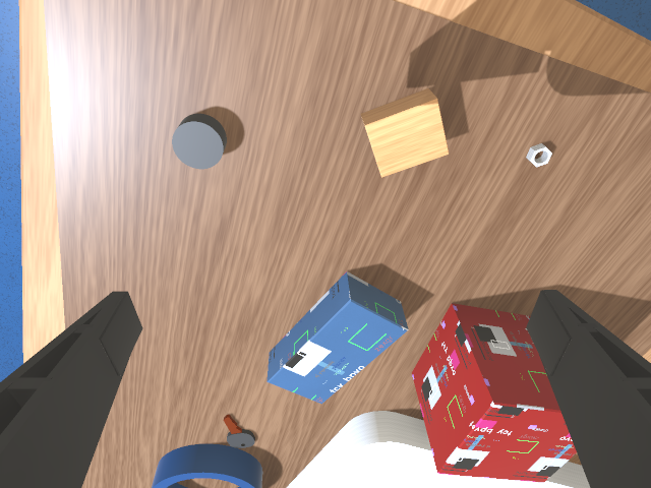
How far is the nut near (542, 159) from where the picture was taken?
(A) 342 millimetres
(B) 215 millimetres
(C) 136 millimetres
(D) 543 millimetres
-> B
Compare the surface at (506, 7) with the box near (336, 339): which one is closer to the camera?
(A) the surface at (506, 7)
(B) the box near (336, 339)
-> A
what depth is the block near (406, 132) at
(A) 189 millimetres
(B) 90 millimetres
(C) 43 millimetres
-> A
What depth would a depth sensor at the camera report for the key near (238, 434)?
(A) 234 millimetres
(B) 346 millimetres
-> B
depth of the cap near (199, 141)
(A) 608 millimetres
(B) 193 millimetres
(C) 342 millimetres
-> B
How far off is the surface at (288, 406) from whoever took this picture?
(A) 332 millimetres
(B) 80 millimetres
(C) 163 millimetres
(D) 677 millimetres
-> A
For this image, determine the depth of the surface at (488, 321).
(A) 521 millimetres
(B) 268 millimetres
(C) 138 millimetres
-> B
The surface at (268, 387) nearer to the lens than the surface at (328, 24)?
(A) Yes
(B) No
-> B
